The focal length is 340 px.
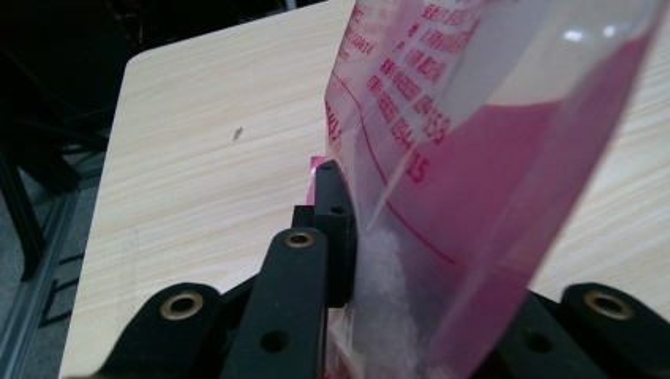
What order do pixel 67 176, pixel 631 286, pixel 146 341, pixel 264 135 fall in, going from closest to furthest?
pixel 146 341 < pixel 631 286 < pixel 264 135 < pixel 67 176

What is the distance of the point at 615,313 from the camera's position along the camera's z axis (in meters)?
0.06

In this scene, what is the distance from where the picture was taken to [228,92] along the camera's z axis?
1.035 feet

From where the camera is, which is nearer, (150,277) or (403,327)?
(403,327)

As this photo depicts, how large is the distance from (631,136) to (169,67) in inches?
15.96

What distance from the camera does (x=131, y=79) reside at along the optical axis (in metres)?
0.36

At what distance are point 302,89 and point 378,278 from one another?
0.25 metres

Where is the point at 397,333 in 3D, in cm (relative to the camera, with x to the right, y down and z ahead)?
(1.3, 2.9, 6.8)

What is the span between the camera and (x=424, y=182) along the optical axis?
0.07 metres

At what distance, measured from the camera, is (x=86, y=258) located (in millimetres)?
211

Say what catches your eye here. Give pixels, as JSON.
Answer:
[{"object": "pouch", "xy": [443, 158]}]

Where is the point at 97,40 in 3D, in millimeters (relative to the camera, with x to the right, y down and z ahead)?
(-789, -497, 1134)

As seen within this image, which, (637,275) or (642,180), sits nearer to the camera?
(637,275)

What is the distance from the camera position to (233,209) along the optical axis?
22.1cm

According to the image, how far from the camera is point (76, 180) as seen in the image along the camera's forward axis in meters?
1.08

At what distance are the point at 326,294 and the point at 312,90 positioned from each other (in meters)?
0.26

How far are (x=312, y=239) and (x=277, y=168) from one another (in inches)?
6.65

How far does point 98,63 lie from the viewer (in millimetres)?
1151
